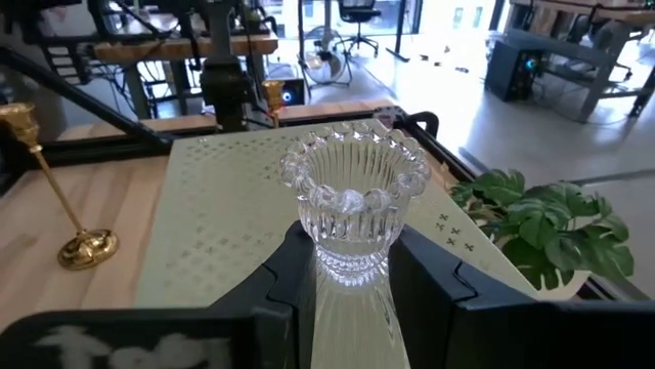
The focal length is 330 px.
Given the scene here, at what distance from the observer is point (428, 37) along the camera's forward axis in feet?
15.016

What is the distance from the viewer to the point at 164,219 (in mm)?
246

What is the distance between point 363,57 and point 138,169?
4.220m

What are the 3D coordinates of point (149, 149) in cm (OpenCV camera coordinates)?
(-32.8, -6.7, 62.0)

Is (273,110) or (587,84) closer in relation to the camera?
(273,110)

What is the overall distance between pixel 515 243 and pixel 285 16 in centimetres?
389.3

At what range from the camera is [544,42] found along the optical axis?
9.926 feet

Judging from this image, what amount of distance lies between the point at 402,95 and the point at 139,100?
2433 mm

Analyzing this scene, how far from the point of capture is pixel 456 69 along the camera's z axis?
399.5 centimetres

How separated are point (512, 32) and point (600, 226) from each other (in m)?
3.777

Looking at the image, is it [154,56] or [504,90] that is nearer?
[154,56]

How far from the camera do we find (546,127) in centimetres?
268.3

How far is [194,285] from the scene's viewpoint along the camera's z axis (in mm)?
195

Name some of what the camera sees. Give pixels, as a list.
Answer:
- clear glass candle stick holder (354,195)

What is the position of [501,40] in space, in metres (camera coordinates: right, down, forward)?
(1.704, -1.392, 3.190)

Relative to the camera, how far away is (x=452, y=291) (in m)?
0.064

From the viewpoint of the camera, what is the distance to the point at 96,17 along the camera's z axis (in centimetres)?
155.0

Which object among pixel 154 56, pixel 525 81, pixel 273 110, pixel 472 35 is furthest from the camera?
pixel 472 35
